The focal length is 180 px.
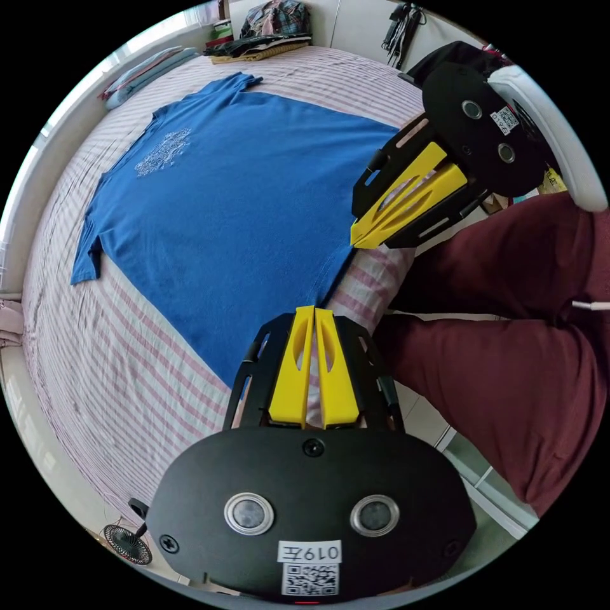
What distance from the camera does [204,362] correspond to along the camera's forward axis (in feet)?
0.718

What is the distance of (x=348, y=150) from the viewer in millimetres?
217

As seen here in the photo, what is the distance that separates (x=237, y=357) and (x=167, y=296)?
141mm

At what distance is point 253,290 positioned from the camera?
214 mm

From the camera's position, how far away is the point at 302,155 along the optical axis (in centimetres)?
21.6

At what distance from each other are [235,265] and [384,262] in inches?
7.69

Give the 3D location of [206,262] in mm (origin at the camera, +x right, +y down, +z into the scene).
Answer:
(-135, -63, 214)

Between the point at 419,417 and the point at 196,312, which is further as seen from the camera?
the point at 419,417

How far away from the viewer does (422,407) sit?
93.5 centimetres

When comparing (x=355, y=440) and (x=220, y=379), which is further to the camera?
(x=220, y=379)

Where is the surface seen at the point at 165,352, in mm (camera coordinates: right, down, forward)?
(-221, 68, 221)

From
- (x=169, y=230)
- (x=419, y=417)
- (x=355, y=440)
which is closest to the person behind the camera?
(x=355, y=440)

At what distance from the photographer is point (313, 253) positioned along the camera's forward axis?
21.2cm

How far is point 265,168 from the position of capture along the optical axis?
0.702 ft

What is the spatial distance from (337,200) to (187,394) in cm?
35.8

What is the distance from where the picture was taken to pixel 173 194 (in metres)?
0.206

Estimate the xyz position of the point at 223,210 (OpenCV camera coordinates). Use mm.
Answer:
(-117, -138, 212)

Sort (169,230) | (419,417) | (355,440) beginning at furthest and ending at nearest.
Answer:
(419,417), (169,230), (355,440)

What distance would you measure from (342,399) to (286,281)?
0.549 ft

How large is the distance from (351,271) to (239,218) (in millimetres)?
165

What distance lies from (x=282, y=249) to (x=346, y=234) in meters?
0.083

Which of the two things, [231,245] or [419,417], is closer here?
[231,245]

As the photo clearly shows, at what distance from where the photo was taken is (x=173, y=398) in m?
0.219
